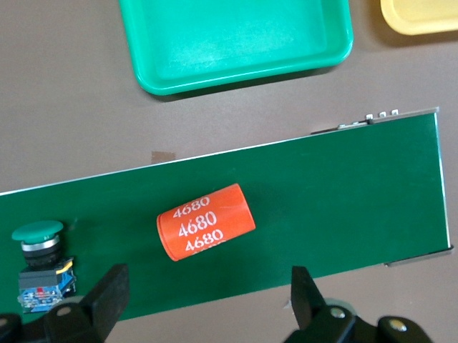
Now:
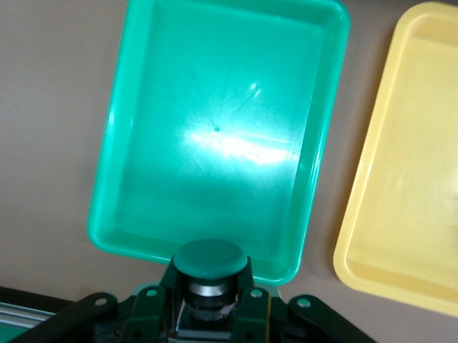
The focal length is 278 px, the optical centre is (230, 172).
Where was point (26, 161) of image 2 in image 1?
[43, 48]
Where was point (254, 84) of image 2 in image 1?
out of view
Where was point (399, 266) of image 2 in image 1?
[442, 11]
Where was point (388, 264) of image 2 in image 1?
[430, 12]
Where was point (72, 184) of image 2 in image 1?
[100, 52]
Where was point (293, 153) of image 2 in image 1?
out of view
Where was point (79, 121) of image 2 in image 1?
out of view
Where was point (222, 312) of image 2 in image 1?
moved
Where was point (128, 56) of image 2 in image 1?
out of view
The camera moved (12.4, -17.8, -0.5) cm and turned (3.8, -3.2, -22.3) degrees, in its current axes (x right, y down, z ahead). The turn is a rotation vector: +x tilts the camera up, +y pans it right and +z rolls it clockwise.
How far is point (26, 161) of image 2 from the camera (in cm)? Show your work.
Match in image 1: (43, 48)
Lens distortion: small
Corrected for the turn = (43, 48) rotated by (-3.8, 3.2, 22.3) degrees = (123, 18)
Disparity in y = 18 − 161 = -143 px
Pixels from centre = 18 − 172 = -154 px
Depth = (focal length × move down − pixels from centre × move ahead) ÷ disparity = (278 × (-17.8) − (-154) × (-0.5)) ÷ (-143) = (-4948.4 − 77) ÷ (-143) = -5025.4 ÷ (-143) = 35.1 cm
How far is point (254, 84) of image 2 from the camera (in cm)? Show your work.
Match in image 1: out of view, so can't triangulate
Depth ≈ 33.6 cm
